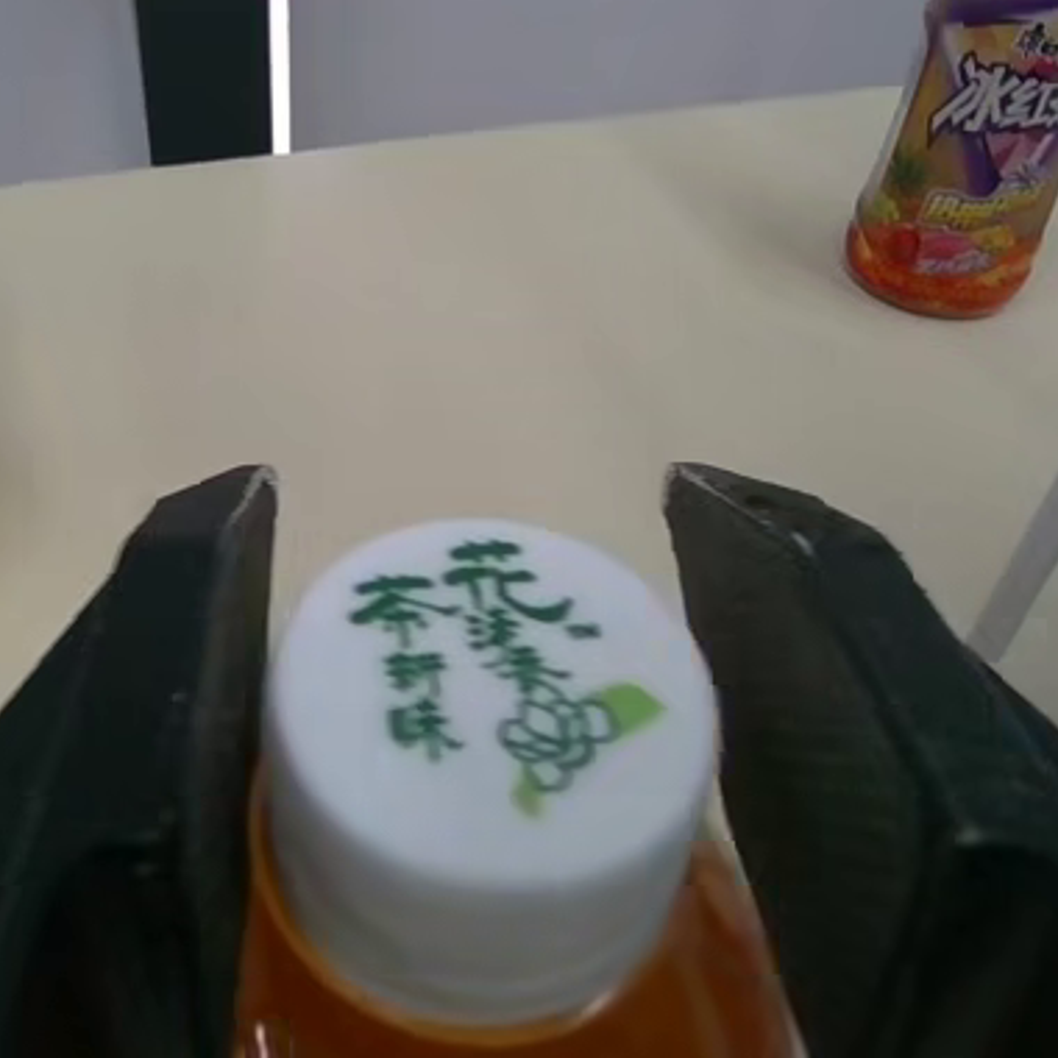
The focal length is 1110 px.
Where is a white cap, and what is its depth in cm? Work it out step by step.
Position in the image: (494, 741)
Opposite edges: (271, 774), (711, 774)
Apparent size = 711 - 271 = 440 px
Actual size: about 2.6 cm
Depth = focal length * actual size / apparent size = 1110 * 2.6 / 440 = 6.6 cm
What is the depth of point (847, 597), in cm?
7.3
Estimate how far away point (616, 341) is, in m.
0.366
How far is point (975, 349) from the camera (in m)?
0.369
